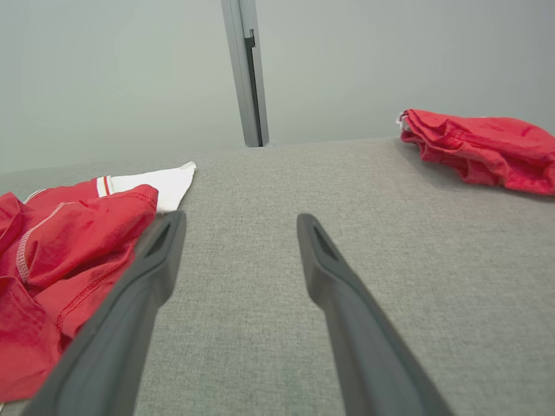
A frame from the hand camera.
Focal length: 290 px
How far from the camera would you say the garment seen at (9, 282) is?
[A] 24cm
[B] 17cm
[C] 34cm

B

Is pixel (218, 107) nearer than 90cm to the camera or not?
[A] Yes
[B] No

A

Which one's nearer, pixel (106, 250) or pixel (154, 298)?
[A] pixel (154, 298)
[B] pixel (106, 250)

A

How far away from the viewer does pixel (119, 169) sit?
[A] 20cm
[B] 40cm
[C] 57cm
[D] 29cm

B

Please tell me the depth of pixel (391, 60) as seen from the camera.
[A] 100cm
[B] 59cm

B

So how far is the garment seen at (9, 282) from pixel (119, 169)?
[A] 48cm
[B] 26cm

B

